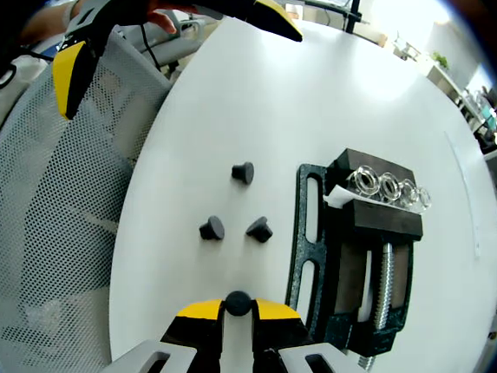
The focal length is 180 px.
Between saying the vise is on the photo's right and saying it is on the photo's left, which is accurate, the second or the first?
The first.
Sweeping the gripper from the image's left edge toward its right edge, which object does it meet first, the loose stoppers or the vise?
The loose stoppers.
